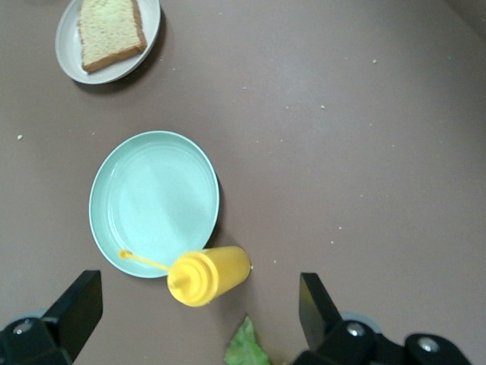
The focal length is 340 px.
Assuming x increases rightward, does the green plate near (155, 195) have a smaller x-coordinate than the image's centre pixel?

yes

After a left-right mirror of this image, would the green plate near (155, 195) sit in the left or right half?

right

